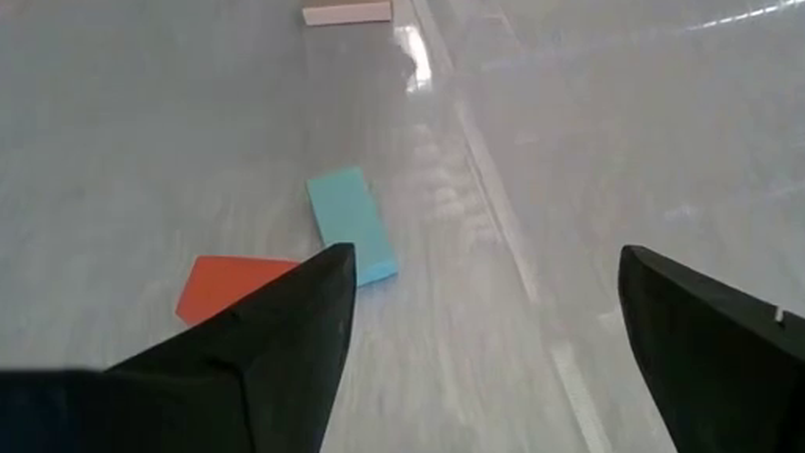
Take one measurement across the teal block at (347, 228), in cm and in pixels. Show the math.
True size ≈ 2.8 cm
Opposite edges: (323, 238), (378, 217)
Size in pixels = √((378 − 323)² + (238 − 217)²) = 59 px
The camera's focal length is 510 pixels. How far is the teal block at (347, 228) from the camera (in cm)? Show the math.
Distance from the camera = focal length × true size ÷ size in pixels = 510 × 2.8 ÷ 59 = 24.2 cm
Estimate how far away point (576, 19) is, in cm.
35.8
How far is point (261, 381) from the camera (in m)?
0.061
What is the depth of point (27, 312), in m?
0.245
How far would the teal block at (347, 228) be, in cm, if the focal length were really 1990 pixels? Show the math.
Distance from the camera = focal length × true size ÷ size in pixels = 1990 × 2.8 ÷ 59 = 94.4 cm
